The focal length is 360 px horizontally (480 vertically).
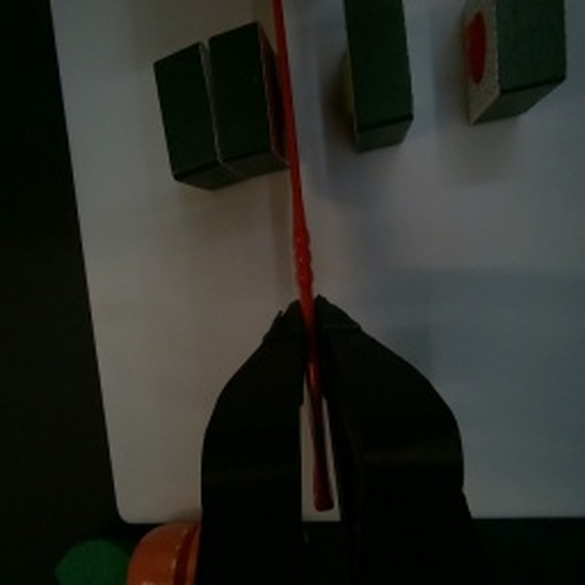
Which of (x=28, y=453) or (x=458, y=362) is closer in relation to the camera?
(x=458, y=362)

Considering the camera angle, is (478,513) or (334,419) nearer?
(334,419)

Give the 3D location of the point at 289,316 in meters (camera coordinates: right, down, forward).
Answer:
(-0.002, 0.006, 0.126)

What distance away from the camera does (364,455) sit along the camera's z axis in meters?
0.074

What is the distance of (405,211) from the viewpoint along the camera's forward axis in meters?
0.169

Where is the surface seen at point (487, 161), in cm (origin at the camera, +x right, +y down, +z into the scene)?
(8.7, -4.5, 16.0)

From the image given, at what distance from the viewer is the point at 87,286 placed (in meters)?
0.200

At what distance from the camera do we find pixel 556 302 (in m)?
0.161

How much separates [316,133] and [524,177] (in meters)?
0.095

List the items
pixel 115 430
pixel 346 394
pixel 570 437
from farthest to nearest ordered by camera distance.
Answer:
pixel 115 430, pixel 570 437, pixel 346 394

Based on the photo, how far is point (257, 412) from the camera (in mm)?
80

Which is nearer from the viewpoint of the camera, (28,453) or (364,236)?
(364,236)

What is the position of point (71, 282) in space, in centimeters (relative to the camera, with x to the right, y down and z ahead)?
(-12.7, -0.5, 20.1)

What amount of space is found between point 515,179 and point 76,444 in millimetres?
258

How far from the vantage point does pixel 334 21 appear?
0.543 ft

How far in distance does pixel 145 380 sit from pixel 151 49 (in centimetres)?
13.2

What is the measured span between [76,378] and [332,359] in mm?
175

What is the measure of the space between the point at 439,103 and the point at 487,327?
0.081m

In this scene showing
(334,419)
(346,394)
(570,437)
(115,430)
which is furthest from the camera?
(115,430)

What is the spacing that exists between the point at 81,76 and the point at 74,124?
1.9 cm

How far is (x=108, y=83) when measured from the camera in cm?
18.6

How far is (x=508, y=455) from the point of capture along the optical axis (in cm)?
17.2

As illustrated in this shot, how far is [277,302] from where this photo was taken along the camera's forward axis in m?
0.183
